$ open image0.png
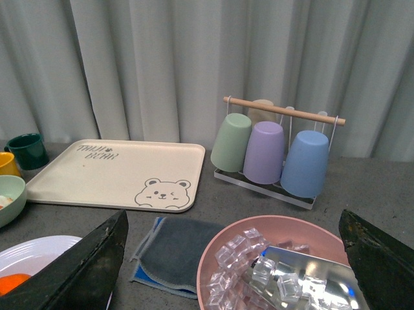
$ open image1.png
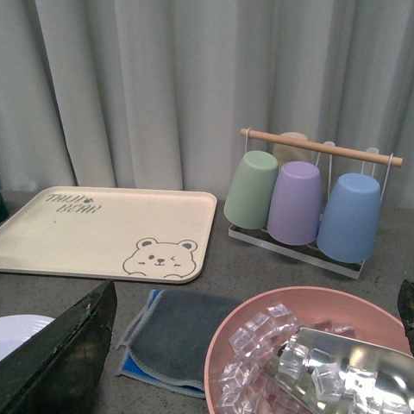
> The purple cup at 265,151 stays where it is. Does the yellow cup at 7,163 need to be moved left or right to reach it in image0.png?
right
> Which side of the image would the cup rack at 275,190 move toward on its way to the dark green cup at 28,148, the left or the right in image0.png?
left
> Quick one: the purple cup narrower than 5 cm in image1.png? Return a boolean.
false
